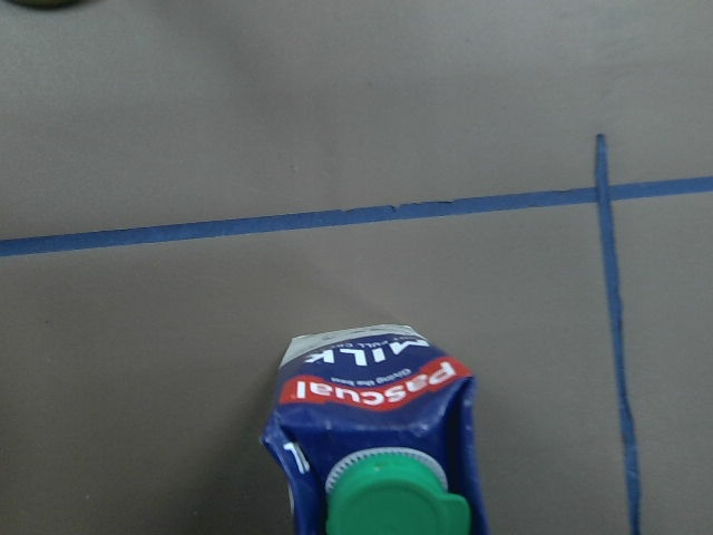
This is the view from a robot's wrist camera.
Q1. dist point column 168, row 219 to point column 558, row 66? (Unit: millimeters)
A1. 260 mm.

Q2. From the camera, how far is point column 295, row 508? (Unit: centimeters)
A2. 15.2 cm.

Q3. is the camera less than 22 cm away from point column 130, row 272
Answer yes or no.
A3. No.

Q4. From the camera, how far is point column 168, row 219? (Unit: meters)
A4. 0.315 m.

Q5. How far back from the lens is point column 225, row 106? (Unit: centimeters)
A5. 31.6 cm.

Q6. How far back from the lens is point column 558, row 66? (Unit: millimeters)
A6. 326 mm.

